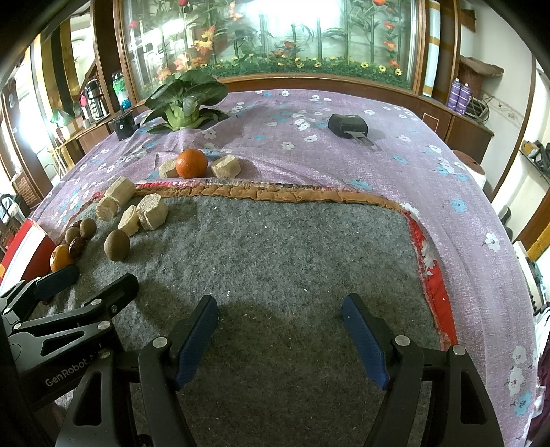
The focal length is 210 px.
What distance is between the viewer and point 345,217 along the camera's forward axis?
0.503 ft

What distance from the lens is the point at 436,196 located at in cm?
18.1

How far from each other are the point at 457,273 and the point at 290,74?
1221 millimetres

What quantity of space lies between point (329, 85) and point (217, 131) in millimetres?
1003

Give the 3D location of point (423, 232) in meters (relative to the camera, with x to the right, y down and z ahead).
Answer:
(0.115, -0.010, 0.137)

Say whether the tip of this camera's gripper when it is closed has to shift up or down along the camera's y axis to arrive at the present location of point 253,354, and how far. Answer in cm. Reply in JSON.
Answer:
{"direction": "down", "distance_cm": 2.3}

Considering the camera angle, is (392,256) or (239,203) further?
(239,203)

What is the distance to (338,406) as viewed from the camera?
81mm

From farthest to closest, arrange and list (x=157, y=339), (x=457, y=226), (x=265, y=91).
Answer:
1. (x=265, y=91)
2. (x=457, y=226)
3. (x=157, y=339)

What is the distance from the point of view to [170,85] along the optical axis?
231mm

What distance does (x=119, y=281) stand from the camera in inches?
4.28

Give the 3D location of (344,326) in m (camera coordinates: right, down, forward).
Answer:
(0.038, 0.046, 0.108)

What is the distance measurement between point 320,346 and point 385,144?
0.28 m

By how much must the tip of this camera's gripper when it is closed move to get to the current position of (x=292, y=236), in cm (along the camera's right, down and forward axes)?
(0.9, -4.2, 1.9)

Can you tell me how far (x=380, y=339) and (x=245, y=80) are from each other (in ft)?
4.12

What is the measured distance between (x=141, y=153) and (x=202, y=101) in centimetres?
13.3

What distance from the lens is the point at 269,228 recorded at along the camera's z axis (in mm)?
154

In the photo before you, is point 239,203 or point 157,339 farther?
point 239,203

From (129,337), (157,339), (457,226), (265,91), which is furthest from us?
(265,91)

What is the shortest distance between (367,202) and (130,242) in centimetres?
20.2

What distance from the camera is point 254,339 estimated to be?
4.25 inches

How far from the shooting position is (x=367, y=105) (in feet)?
1.24

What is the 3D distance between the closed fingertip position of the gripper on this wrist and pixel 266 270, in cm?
2.2

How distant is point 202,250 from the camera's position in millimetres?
146

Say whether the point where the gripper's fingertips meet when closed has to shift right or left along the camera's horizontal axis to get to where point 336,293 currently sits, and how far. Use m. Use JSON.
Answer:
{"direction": "right", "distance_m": 0.034}

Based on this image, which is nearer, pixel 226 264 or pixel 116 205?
pixel 226 264

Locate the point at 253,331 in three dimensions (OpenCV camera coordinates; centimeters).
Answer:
(-1.3, 4.9, 11.1)
